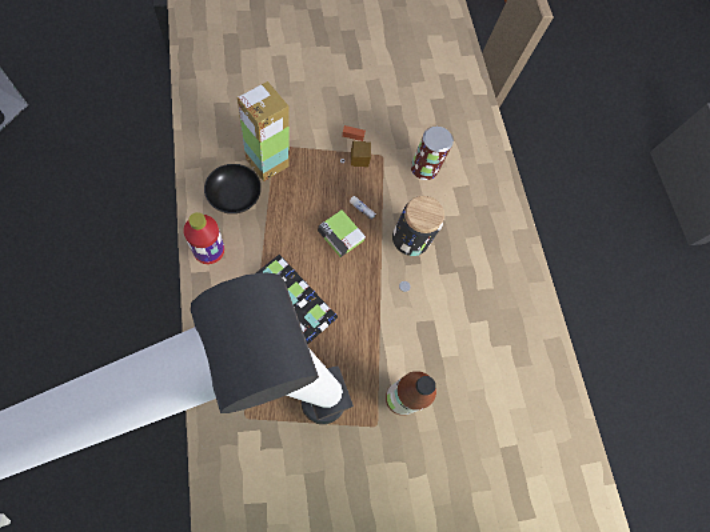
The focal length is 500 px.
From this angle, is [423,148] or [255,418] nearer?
[255,418]

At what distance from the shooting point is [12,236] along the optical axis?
190.5 cm

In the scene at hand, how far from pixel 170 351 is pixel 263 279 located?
0.076m

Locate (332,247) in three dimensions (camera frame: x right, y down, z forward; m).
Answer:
(-0.049, -0.040, 1.076)

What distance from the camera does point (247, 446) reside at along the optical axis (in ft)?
3.008

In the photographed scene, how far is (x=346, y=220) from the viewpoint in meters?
1.082

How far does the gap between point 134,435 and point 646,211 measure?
232.3cm

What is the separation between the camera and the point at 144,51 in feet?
7.551

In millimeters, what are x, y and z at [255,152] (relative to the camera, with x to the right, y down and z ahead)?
(-211, -239, 1046)

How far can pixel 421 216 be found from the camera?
0.991 metres

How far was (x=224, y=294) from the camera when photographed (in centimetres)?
29.4

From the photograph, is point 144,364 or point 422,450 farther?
point 422,450

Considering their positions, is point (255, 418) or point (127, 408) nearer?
point (127, 408)

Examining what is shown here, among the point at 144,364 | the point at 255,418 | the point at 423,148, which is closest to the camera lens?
the point at 144,364

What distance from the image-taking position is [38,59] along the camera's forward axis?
221.5cm

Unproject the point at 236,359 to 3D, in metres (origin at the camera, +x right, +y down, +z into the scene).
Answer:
(-0.068, 0.054, 0.283)

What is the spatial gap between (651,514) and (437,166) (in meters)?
1.592

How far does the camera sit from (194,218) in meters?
0.913

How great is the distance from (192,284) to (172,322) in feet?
3.080

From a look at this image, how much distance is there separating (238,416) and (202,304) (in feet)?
2.296

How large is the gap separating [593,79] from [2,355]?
288.2cm

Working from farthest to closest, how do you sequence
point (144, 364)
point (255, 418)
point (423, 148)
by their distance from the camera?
point (423, 148) → point (255, 418) → point (144, 364)

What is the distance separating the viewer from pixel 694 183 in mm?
2208
